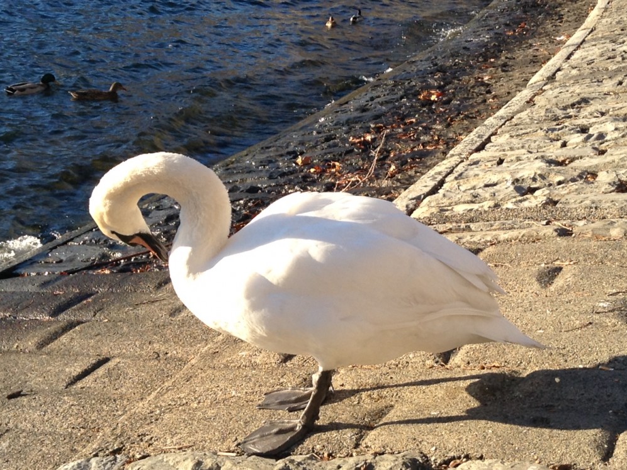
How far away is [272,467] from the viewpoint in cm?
282

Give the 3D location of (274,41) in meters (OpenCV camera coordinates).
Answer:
(-0.80, -3.95, 16.63)

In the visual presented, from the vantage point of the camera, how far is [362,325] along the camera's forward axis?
3035mm

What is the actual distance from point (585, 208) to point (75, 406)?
3.06 metres

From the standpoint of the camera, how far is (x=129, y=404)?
379 centimetres

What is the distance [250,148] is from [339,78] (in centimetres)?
423

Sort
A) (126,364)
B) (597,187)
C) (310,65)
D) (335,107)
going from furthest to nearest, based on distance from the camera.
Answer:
(310,65), (335,107), (597,187), (126,364)

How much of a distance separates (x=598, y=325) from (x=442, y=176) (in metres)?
2.58

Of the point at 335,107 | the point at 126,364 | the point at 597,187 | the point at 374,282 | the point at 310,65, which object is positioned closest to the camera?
the point at 374,282

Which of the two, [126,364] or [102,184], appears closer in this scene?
[102,184]

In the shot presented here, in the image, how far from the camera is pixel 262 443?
10.4 feet

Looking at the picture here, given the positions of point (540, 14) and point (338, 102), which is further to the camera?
point (540, 14)

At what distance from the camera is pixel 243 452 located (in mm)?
3135

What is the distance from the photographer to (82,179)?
962 centimetres

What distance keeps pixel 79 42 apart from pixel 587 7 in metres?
10.3

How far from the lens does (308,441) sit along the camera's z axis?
3.22m

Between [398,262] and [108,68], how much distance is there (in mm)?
12433

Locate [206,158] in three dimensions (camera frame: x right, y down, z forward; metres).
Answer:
(-1.37, -0.99, 10.49)

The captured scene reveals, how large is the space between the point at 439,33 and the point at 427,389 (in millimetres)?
15843

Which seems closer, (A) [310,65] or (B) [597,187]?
(B) [597,187]

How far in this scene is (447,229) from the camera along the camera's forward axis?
499cm

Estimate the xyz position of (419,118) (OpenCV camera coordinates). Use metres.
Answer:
(1.30, -1.43, 9.98)

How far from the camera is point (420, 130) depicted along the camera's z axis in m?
9.20
